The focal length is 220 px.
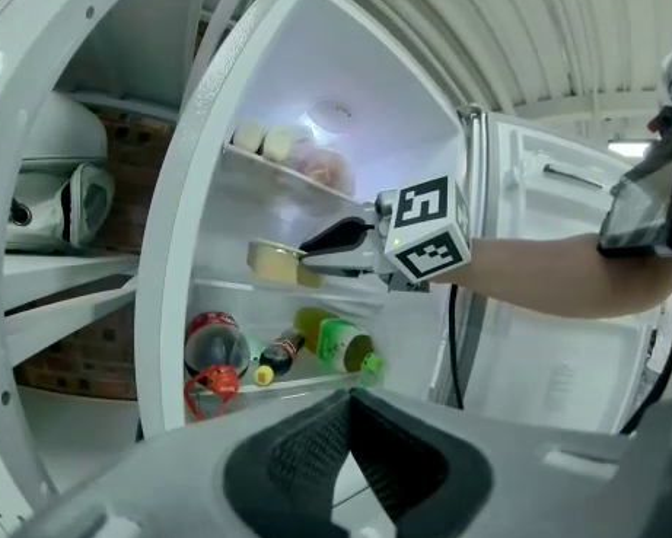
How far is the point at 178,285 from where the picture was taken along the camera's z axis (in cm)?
15.8

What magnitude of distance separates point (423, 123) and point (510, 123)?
197 mm

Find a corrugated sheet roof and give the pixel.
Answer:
[526,19]

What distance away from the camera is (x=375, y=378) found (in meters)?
0.446

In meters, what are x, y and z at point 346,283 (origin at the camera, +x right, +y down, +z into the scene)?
(0.030, 0.043, 0.641)

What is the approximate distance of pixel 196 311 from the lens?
19.74 inches

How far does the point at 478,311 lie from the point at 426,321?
0.377 ft

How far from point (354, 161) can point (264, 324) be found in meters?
0.563

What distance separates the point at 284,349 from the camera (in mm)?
411

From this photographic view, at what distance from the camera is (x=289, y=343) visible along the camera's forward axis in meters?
0.449

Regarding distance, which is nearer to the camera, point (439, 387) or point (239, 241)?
point (439, 387)

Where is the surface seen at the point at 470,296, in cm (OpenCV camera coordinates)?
(25.0, 4.9, 36.5)

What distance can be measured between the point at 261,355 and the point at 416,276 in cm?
32.0

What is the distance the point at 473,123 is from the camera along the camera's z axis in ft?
1.339

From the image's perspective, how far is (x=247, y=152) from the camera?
30.9 cm

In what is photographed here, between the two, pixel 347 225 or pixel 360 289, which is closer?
pixel 347 225

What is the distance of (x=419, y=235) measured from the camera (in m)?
0.174

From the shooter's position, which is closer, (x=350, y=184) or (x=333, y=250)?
(x=333, y=250)
